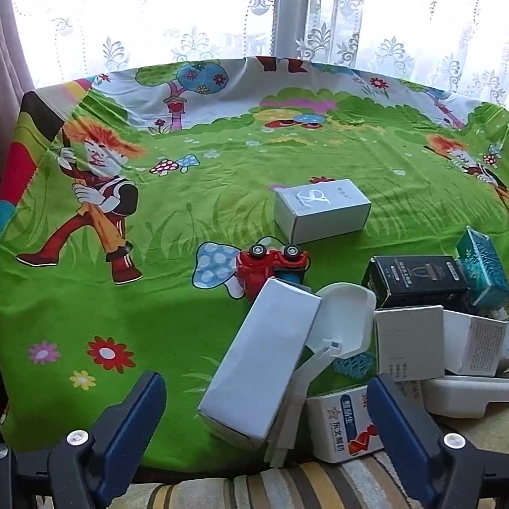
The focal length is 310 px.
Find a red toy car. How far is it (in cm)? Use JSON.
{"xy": [270, 265], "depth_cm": 23.0}
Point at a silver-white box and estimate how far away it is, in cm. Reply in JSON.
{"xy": [320, 209], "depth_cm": 26.2}
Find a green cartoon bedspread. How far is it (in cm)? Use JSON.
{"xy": [219, 205], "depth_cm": 31.1}
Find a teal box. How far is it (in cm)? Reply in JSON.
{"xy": [484, 271], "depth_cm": 20.3}
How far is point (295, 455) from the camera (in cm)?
17.9
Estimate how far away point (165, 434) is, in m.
0.182
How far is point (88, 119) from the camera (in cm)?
32.4
